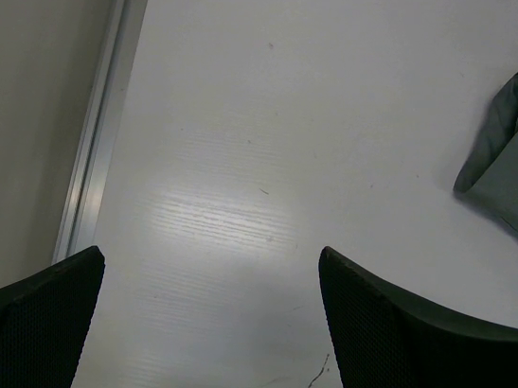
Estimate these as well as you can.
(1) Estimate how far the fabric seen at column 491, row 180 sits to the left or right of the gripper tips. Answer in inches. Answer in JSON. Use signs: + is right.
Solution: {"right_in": 10.7}
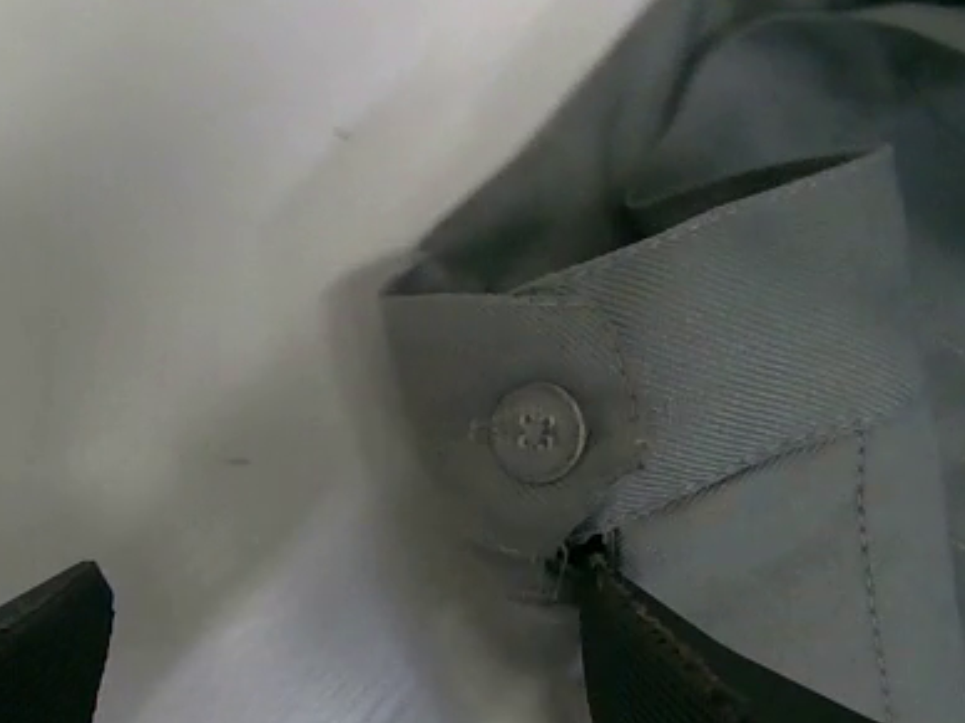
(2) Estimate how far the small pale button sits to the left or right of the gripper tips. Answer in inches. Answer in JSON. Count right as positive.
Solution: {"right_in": 1.2}
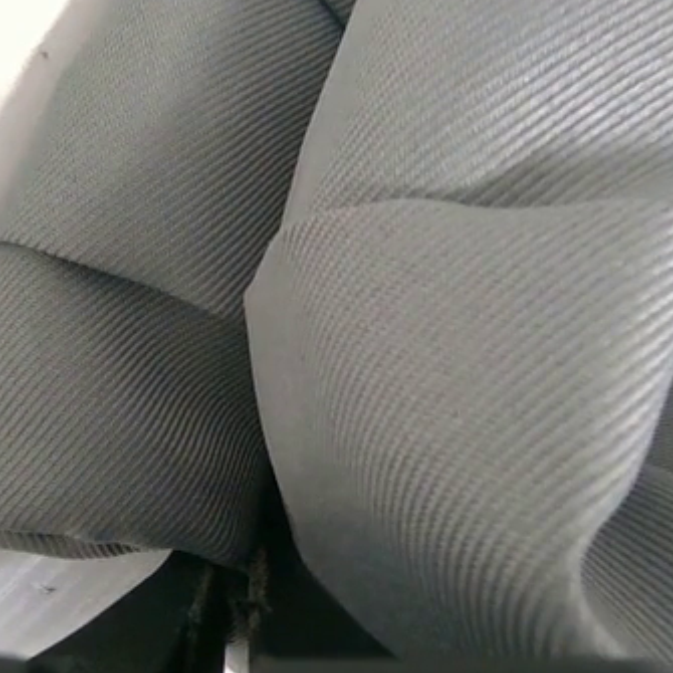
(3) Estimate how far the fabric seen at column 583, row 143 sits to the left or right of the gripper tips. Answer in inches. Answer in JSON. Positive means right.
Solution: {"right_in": 1.6}
